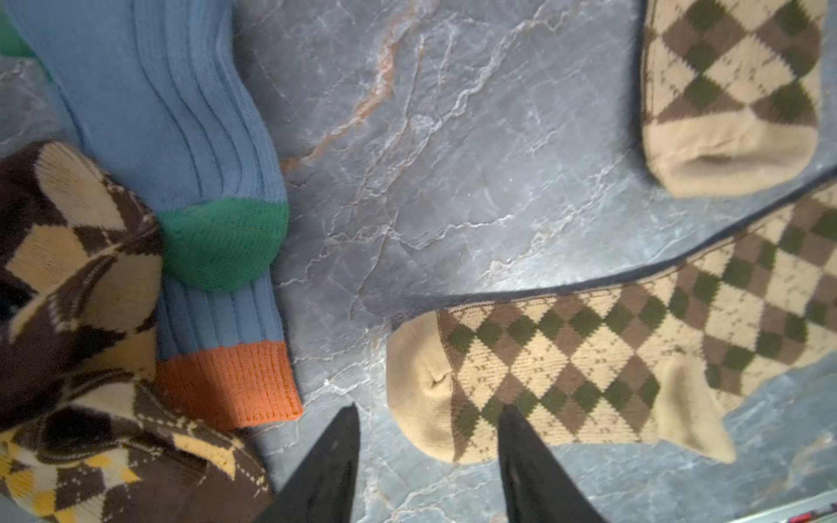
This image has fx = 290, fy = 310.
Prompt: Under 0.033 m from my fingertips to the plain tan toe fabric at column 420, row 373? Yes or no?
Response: No

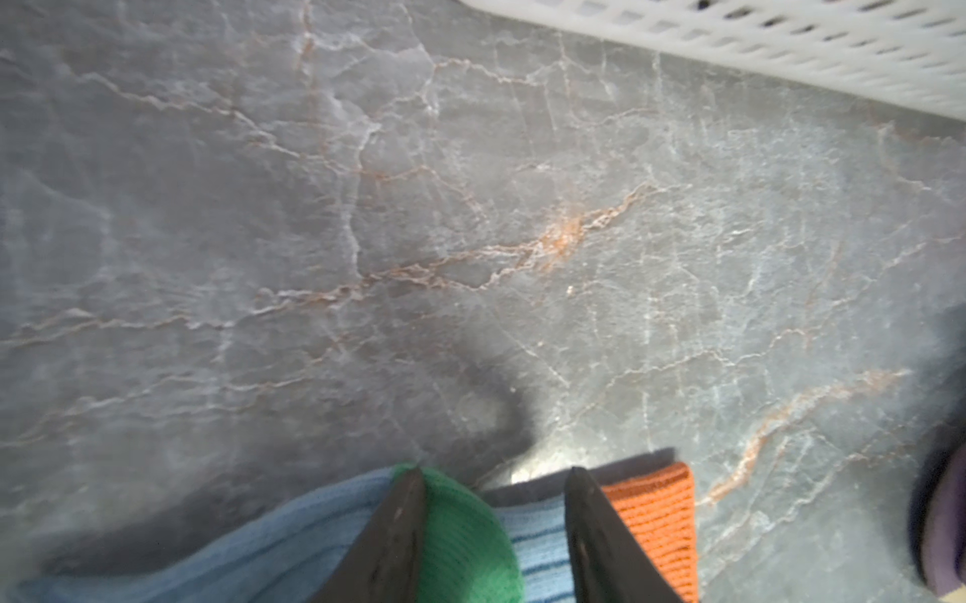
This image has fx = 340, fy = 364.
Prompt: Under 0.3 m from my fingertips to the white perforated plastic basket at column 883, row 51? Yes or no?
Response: Yes

